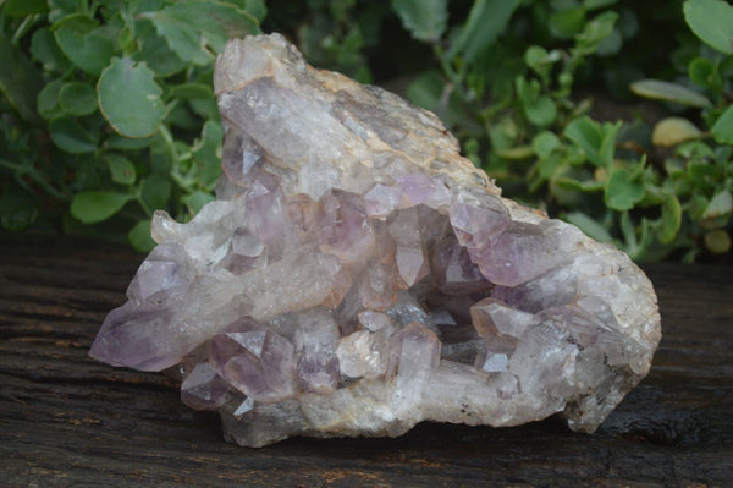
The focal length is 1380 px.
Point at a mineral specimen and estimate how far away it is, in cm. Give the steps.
Location: (374, 274)
Endpoints: (154, 220), (652, 347)
Size in pixels = √((652 - 154)² + (347 - 220)²) = 514 px
True size ≈ 16.5 cm
Depth = focal length × true size / size in pixels = 1380 × 16.5 / 514 = 44.3 cm
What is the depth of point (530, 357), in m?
0.438
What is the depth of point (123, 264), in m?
0.554
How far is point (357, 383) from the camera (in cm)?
43.8
